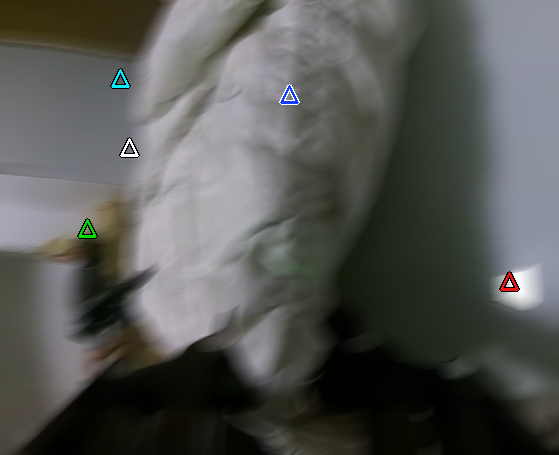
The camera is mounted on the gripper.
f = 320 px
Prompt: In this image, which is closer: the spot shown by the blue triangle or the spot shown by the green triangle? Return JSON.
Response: {"answer": "spot shown by the blue triangle"}

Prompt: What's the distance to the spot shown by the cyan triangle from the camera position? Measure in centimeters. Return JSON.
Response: {"answer_cm": 96.6}

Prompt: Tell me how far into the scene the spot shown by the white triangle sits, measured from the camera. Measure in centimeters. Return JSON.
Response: {"answer_cm": 97.0}

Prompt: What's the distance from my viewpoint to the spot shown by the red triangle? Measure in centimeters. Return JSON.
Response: {"answer_cm": 9.2}

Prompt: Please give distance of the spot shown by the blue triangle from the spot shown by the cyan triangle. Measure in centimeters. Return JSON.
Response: {"answer_cm": 117.4}

